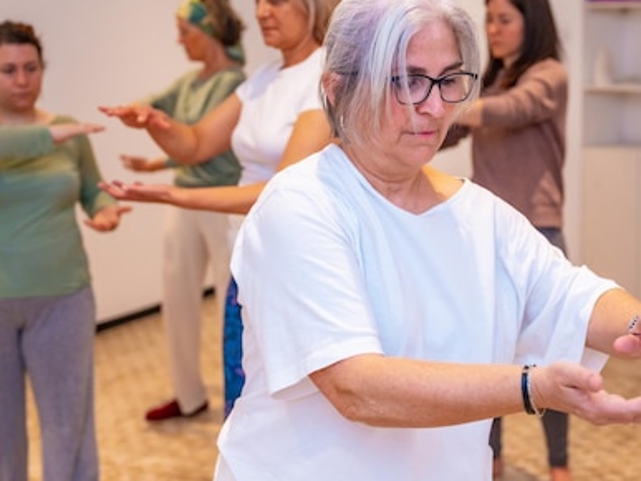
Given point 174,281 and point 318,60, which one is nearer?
point 318,60

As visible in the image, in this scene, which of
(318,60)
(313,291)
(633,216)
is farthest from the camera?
(633,216)

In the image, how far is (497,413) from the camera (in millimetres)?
1532

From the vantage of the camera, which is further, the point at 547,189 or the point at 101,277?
the point at 101,277

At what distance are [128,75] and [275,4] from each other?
11.4ft

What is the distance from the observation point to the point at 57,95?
19.5 ft

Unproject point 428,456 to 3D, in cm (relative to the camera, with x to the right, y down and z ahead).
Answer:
(15, 29, 174)

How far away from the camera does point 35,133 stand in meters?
3.41

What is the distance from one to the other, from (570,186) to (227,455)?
455cm

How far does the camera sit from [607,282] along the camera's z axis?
1787mm

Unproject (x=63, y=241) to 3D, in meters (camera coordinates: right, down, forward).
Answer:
(-0.69, 0.00, 3.54)

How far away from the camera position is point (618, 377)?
5305 mm

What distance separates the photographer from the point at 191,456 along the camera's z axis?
445cm

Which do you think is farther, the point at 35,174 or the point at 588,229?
the point at 588,229

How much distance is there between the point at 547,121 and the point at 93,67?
293cm

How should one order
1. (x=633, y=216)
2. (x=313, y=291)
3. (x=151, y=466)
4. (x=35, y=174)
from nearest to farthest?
(x=313, y=291), (x=35, y=174), (x=151, y=466), (x=633, y=216)

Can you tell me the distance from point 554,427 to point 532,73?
108 cm

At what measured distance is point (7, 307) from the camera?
3.46 metres

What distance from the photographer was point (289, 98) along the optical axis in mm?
3013

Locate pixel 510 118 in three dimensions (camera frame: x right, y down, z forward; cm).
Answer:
(55, -35, 367)

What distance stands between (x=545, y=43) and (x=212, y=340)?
2710 millimetres

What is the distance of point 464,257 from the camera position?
1.75 m

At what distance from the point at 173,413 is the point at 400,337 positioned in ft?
10.9
